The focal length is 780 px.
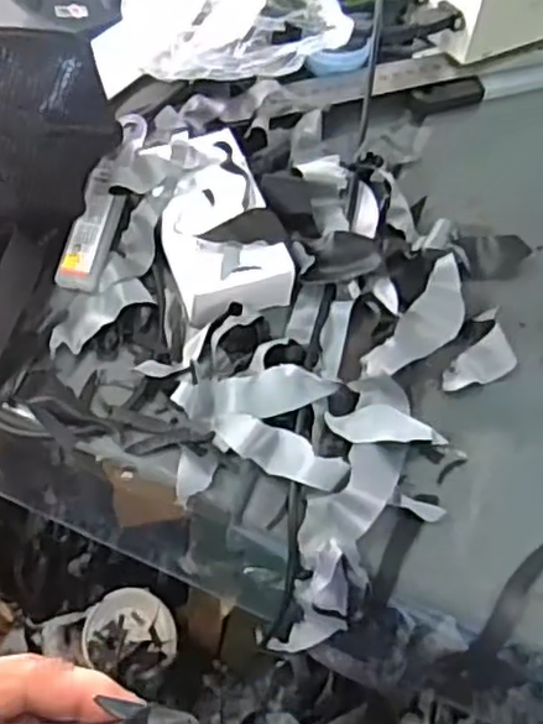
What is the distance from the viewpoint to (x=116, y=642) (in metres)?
0.92

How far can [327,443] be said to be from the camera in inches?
17.35

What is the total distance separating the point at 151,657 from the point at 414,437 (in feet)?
1.96

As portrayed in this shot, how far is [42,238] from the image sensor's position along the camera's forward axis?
1.579 ft

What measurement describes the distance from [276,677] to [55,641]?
1.678 ft

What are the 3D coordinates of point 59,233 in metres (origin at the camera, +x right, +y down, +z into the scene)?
(-0.136, -0.081, 0.487)

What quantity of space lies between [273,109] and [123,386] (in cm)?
22.6

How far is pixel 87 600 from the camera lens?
0.98m

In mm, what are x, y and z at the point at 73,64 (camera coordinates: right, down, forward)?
(-120, -176, 463)

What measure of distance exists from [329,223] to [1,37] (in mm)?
224

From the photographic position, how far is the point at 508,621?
40.6cm

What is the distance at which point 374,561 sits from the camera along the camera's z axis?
41.3 centimetres

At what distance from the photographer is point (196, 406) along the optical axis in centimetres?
42.9

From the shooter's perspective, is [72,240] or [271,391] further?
[72,240]

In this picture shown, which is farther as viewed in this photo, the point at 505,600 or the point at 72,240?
the point at 72,240

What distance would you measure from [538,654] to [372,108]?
373 mm

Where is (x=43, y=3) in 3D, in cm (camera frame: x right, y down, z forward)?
(-17.7, -27.5, 59.6)

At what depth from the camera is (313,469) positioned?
1.361 ft

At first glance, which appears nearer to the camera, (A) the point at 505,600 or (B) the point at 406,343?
(A) the point at 505,600

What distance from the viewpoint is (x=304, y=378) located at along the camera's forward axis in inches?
17.19

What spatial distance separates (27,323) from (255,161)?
0.593 ft
